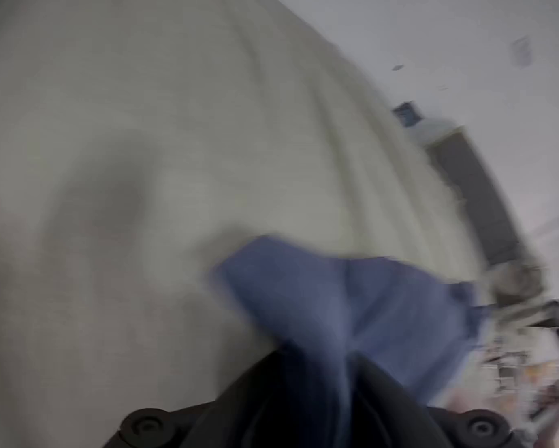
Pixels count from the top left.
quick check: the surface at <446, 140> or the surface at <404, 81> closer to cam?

surface at <404, 81>

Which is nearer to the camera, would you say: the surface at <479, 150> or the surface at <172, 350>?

surface at <172, 350>

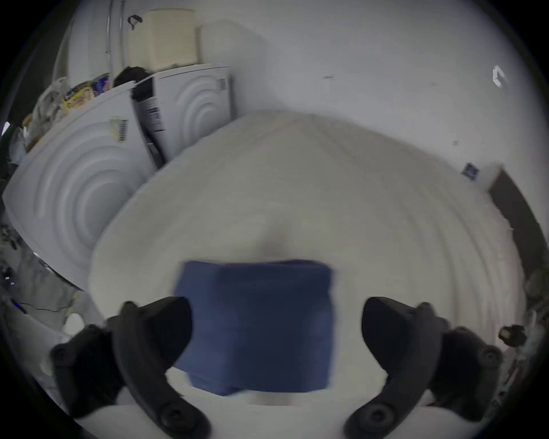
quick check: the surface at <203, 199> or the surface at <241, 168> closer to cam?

surface at <203, 199>

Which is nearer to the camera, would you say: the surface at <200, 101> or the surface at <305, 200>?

surface at <305, 200>

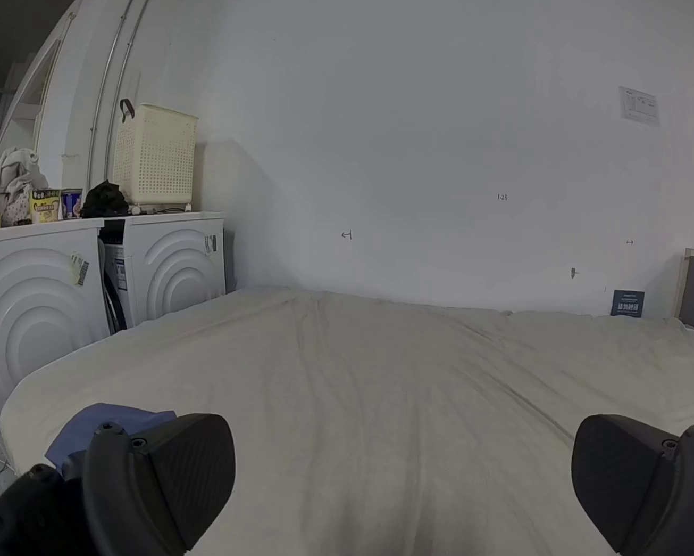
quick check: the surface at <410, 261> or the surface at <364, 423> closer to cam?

surface at <364, 423>

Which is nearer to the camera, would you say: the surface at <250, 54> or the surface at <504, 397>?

surface at <504, 397>

